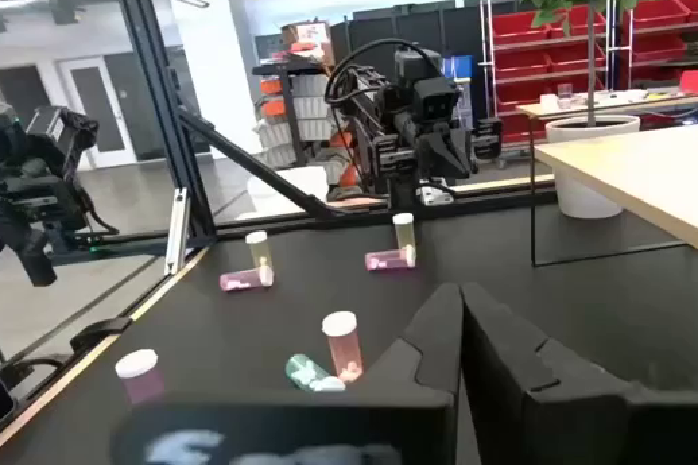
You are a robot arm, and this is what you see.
- delta to the white round cap located at (135, 364) (gripper frame): left 22.3 cm; down 15.9 cm; forward 17.3 cm
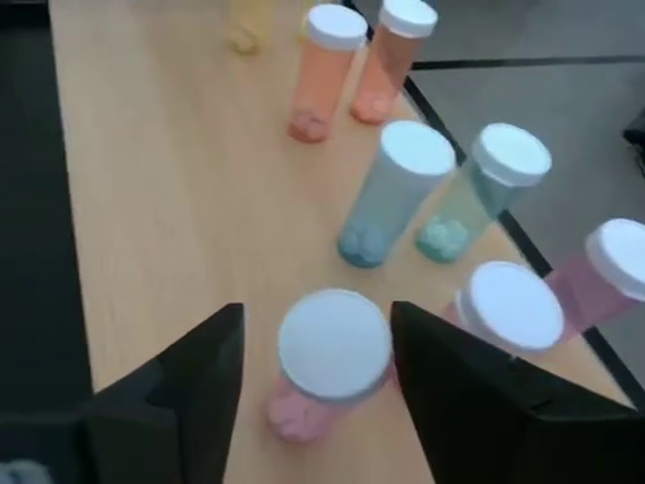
- delta to the pink white-capped bottle located at (626, 270) (gripper frame): right 9.6 cm; up 0.3 cm; forward 2.4 cm
